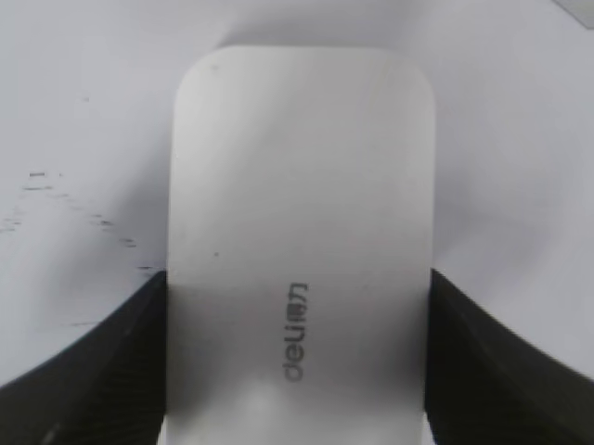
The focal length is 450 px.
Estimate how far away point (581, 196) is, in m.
0.17
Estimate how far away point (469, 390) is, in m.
0.09
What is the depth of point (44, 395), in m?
0.07
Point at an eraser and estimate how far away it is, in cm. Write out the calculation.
Pixel: (302, 184)
Opposite edges: (168, 243), (430, 250)
Size in the image = √((430 − 168)² + (250 − 243)²) = 262 px
Physical size ≈ 6.0 cm
Distance from the camera = focal length × physical size / size in the image = 450 × 6.0 / 262 = 10.3 cm
